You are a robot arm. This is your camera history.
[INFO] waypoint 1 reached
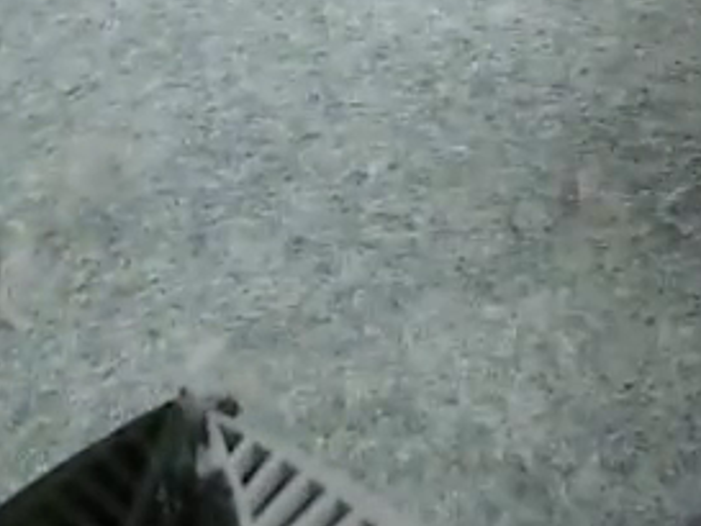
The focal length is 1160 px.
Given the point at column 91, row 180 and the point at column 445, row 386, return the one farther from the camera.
the point at column 91, row 180
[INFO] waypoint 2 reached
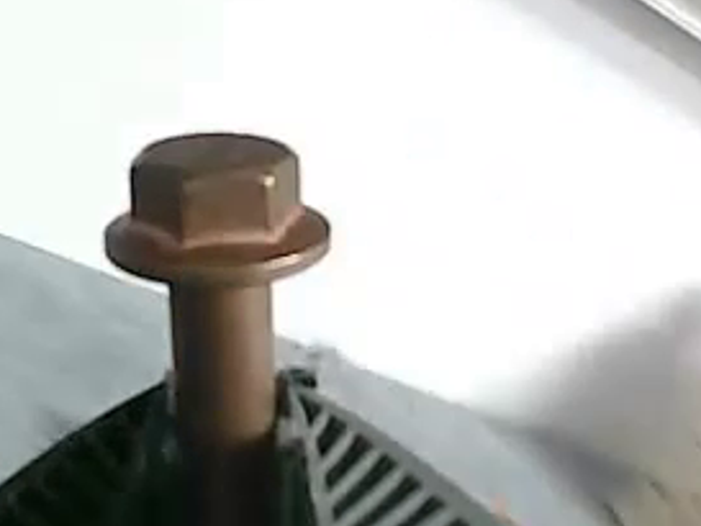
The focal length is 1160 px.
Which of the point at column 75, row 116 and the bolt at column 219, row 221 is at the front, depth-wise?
the bolt at column 219, row 221
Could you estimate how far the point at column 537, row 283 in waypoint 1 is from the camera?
~10.8 in
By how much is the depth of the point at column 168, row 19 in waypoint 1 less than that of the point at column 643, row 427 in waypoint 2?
12.6 in
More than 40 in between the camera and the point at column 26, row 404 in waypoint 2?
nope
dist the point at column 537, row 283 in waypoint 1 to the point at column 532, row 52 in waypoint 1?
~3.7 in
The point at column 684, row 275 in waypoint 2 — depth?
~25.6 in
